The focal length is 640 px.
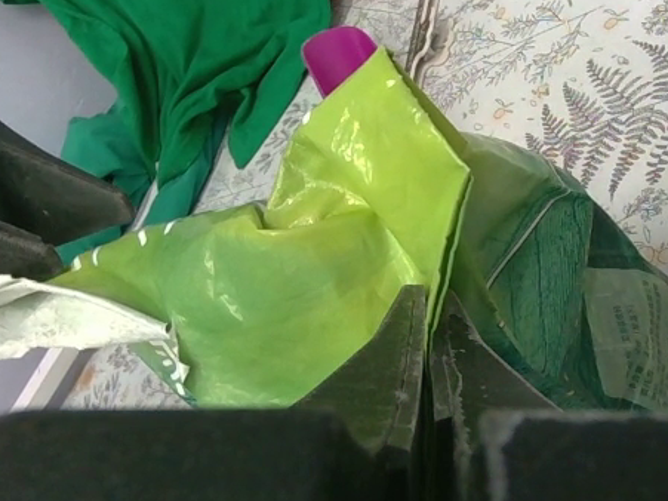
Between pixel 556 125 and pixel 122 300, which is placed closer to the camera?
pixel 122 300

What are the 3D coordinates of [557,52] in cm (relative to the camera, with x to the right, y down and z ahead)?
(14.2, -12.6, 38.8)

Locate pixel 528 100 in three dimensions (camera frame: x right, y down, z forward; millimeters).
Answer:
(124, -96, 393)

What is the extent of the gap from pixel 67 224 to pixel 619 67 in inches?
11.60

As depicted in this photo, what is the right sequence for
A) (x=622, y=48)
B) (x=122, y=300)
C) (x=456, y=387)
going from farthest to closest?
(x=622, y=48)
(x=122, y=300)
(x=456, y=387)

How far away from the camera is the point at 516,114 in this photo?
1.300 ft

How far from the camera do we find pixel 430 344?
0.355ft

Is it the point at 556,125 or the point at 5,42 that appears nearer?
the point at 556,125

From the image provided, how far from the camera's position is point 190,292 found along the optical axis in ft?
0.58

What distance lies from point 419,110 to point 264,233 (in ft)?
0.18

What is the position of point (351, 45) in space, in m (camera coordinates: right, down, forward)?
(0.016, -0.168, 0.522)

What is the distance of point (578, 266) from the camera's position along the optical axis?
6.24 inches

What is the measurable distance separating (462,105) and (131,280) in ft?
1.00

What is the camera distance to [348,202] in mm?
152

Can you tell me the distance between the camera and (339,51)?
0.53m

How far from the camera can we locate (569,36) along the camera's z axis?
15.17 inches

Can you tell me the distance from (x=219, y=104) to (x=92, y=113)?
223 millimetres

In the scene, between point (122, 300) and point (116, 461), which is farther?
point (122, 300)

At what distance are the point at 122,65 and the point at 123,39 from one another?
34 millimetres

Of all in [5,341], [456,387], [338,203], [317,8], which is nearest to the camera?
[456,387]

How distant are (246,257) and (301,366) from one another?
3.1 centimetres

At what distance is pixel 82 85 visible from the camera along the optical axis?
0.86 metres

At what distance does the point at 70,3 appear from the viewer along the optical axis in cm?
76.4
